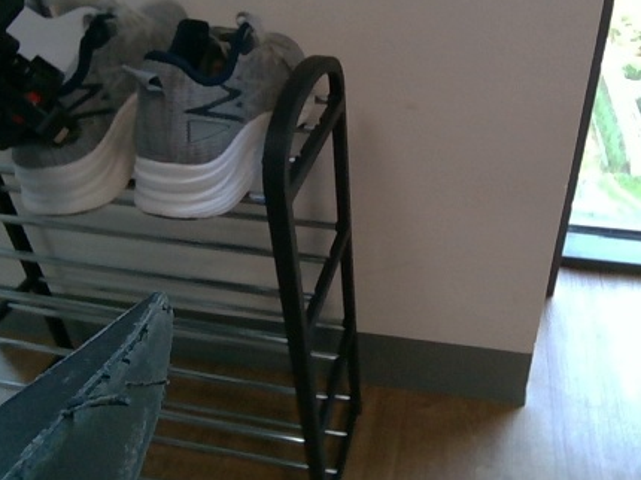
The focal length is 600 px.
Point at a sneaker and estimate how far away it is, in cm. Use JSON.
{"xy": [76, 176], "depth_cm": 39.9}
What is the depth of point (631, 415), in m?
0.868
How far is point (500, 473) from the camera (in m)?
0.797
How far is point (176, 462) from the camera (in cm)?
82.5
